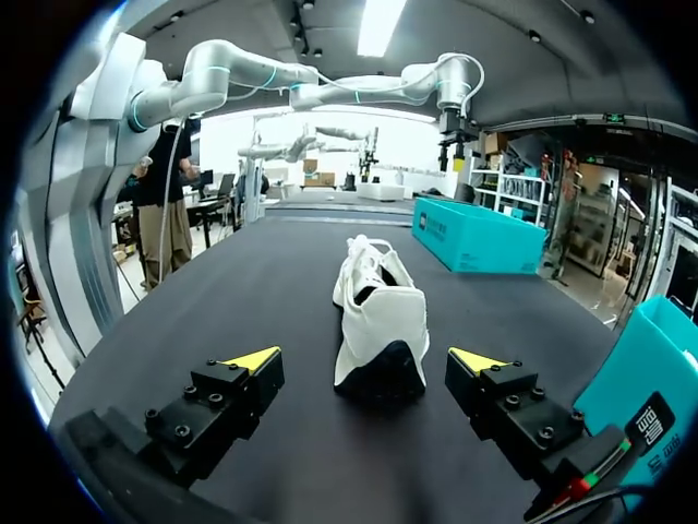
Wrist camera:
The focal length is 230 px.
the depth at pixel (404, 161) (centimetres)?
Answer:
438.5
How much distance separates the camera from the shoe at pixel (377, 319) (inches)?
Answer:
6.8
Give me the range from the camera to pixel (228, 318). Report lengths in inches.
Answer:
11.2
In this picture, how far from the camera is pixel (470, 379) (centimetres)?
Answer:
7.7
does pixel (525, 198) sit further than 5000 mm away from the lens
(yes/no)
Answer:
no
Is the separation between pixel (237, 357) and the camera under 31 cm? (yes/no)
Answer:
yes
